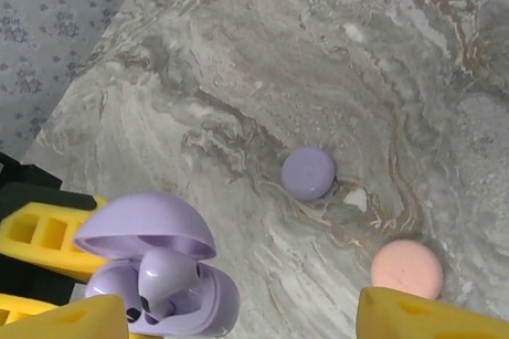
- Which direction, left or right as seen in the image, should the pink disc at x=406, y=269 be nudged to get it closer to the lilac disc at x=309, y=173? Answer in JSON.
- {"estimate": "left"}
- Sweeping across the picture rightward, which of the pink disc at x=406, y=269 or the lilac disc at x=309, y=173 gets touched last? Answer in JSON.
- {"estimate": "the pink disc"}
